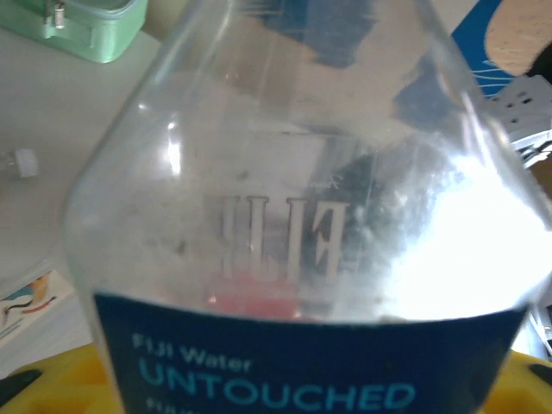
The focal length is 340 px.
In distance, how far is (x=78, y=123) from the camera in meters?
0.459

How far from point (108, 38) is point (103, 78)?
6.2 cm

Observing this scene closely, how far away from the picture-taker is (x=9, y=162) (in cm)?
34.6

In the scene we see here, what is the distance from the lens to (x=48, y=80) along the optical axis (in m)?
0.480

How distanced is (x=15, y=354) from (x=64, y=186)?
0.188 m

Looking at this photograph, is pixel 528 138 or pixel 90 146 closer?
pixel 528 138

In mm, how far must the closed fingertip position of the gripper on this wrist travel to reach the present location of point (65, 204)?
366

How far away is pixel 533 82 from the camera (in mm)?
334

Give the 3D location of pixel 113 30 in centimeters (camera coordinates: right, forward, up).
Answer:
(-25.3, 52.0, 27.3)

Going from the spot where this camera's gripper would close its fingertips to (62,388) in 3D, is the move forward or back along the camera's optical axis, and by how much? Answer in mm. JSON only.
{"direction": "back", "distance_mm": 34}

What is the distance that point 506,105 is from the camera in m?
0.343

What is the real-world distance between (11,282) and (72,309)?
0.060m

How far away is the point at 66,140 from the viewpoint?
0.436m

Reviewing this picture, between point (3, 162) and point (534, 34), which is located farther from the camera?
point (534, 34)

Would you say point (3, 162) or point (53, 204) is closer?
point (3, 162)

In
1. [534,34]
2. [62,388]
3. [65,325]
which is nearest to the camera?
[62,388]

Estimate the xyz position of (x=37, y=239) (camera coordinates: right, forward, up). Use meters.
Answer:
(-0.249, 0.349, -0.034)

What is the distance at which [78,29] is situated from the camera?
497 millimetres

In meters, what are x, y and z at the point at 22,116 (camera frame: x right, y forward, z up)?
(-0.323, 0.427, 0.114)

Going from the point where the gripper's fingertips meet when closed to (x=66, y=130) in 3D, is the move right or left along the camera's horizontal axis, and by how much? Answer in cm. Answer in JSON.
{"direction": "left", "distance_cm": 27.9}

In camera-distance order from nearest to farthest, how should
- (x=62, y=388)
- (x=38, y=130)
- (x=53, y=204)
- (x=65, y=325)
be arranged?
(x=62, y=388), (x=65, y=325), (x=53, y=204), (x=38, y=130)

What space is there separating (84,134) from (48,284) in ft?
0.815

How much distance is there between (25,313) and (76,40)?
17.05 inches

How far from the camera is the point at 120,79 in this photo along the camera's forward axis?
54.6cm

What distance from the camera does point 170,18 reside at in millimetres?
698

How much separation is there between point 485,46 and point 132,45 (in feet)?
1.930

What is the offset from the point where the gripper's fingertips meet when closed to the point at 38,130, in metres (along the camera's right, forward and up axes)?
(-0.303, 0.332, 0.131)
